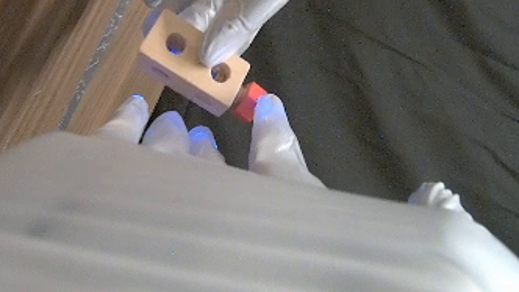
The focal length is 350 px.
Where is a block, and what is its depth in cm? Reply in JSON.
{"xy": [196, 61], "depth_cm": 20.8}
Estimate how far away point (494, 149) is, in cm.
65.6
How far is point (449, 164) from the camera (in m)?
0.646
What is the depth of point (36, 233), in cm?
6.1
